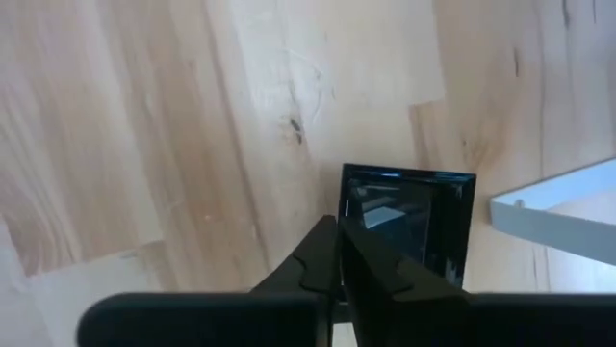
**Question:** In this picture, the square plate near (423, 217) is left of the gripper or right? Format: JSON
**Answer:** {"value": "right"}

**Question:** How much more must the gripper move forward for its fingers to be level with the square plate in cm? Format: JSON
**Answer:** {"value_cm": 1.6}

